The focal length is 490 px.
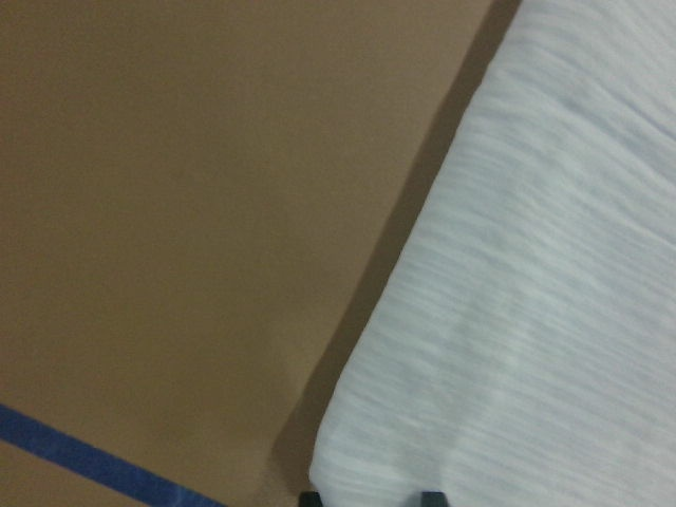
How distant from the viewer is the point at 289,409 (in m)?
0.16

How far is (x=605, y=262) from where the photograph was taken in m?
0.16

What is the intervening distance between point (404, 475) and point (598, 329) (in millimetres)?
79

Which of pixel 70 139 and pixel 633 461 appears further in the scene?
pixel 633 461

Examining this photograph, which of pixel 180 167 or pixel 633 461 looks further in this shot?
pixel 633 461

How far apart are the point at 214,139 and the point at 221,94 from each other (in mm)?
14

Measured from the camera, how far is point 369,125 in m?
0.15

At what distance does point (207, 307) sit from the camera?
0.493 feet

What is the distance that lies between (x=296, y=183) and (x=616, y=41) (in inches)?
4.26

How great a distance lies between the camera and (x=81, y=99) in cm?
14.2

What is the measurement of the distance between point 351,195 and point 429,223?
0.03 m

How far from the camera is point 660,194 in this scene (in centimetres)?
16.0

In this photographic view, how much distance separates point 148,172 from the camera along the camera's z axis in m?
0.15

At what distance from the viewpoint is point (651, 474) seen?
6.64 inches

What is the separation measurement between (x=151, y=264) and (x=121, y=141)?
37mm

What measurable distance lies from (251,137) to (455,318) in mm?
83

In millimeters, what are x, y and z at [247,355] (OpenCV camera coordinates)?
(-28, 31, 153)

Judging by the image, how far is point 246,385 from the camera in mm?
153

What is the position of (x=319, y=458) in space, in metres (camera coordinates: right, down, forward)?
(-0.006, 0.063, 0.152)

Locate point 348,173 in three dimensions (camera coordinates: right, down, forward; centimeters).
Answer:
(0.3, -2.6, 15.2)

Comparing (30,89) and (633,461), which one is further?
(633,461)
